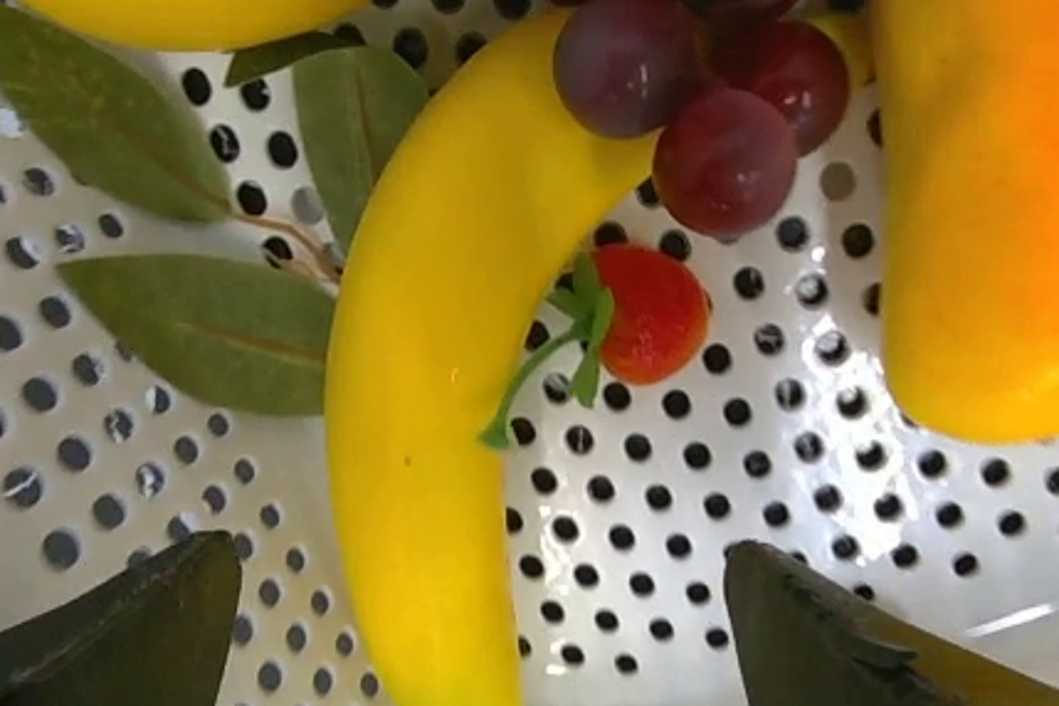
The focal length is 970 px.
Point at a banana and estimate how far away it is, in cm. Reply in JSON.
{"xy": [494, 191], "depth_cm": 15.2}
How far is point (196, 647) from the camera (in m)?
0.129
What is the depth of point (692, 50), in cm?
13.6
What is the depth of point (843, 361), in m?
0.189
